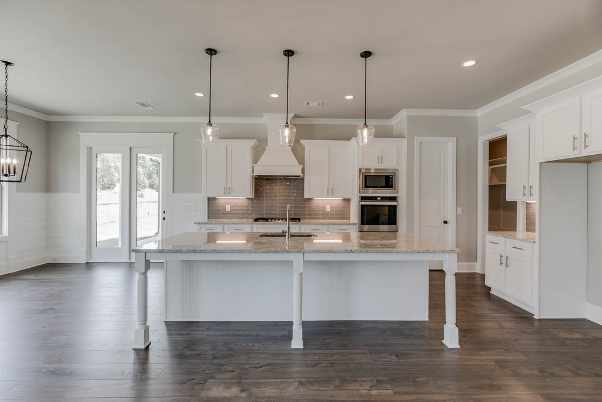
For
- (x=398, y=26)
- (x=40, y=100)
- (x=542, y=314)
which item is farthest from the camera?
(x=40, y=100)

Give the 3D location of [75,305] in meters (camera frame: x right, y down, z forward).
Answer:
(-2.52, 1.17, 3.47)

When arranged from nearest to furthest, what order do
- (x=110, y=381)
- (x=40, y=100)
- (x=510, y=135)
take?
(x=110, y=381) → (x=510, y=135) → (x=40, y=100)

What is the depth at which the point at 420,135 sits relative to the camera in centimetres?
509

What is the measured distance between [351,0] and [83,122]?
550 centimetres

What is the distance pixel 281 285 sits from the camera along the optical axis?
3.01m

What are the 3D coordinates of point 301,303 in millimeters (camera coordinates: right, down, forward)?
(2, 840, 2547)

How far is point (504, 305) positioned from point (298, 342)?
2565 mm

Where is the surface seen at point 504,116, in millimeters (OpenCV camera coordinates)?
(2952, -1227, 4496)

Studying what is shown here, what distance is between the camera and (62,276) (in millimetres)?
4703

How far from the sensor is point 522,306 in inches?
136

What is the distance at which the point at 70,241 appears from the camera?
18.6 feet

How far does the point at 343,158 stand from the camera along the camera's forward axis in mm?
5305

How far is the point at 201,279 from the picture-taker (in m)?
2.96

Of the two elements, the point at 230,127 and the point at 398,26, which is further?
the point at 230,127

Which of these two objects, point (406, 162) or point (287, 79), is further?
point (406, 162)

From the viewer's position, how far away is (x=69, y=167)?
18.6 ft

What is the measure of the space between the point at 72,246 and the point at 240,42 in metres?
5.11

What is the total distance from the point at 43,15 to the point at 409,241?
364 cm

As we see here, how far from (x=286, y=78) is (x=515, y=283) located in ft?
11.7

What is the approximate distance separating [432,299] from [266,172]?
9.96 feet

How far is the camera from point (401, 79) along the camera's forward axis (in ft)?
12.3

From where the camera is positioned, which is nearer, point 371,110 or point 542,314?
point 542,314
